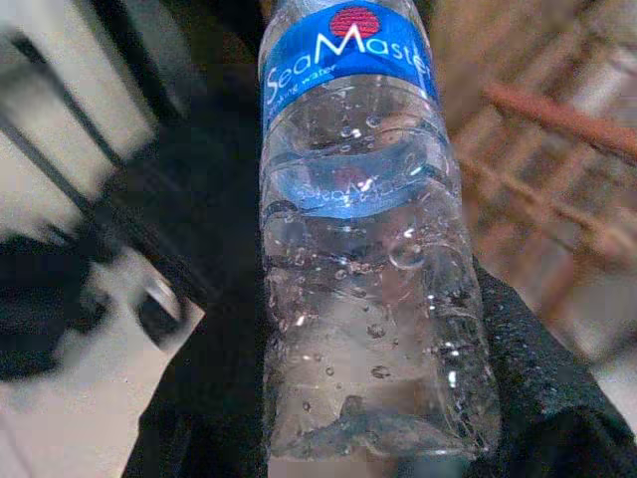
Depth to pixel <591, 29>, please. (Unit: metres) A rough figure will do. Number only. 0.41
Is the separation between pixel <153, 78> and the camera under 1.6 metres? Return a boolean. true
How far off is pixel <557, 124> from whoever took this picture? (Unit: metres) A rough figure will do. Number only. 0.35
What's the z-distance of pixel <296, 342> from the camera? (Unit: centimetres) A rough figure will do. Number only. 7
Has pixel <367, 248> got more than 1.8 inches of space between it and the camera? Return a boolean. true
